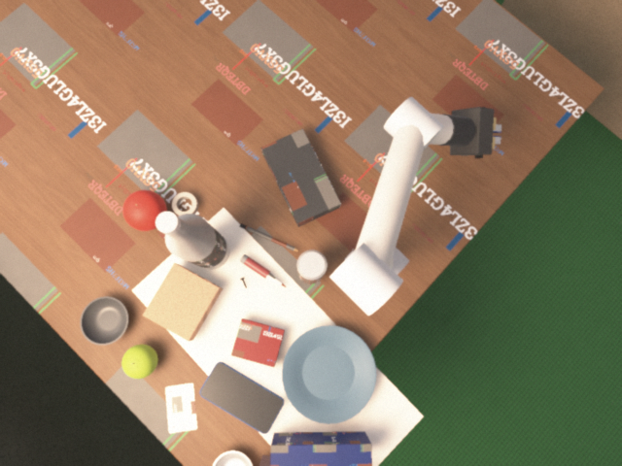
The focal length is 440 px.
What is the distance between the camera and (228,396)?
2.754ft

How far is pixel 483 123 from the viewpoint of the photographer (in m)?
0.76

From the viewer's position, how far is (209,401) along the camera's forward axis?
2.751 ft

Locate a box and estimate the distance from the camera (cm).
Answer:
(258, 343), 83.8 cm

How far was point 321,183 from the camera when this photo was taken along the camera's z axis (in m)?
0.89

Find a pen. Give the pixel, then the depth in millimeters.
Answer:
[268, 237], 895 millimeters

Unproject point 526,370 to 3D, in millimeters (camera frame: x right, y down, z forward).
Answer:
(781, 499, 1582)

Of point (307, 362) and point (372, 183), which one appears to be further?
point (372, 183)

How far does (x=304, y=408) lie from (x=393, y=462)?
2.905 feet

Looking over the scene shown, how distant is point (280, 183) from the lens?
88.5 centimetres

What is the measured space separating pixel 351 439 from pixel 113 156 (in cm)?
74.3

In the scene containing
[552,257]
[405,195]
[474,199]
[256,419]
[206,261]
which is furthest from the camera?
[552,257]

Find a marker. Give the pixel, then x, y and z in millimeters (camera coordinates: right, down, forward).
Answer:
[259, 269], at (-102, 73, 873)

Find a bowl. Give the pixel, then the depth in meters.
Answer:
[104, 320], 0.866 meters

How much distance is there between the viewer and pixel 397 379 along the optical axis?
1.57 m

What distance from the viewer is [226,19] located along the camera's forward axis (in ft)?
3.25

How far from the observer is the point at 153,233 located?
35.52 inches

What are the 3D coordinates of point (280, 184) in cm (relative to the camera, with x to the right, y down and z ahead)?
(-6.2, -9.8, 88.5)

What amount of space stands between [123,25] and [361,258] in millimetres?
826

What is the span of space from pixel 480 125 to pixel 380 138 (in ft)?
0.78

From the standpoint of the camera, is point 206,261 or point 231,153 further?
point 231,153
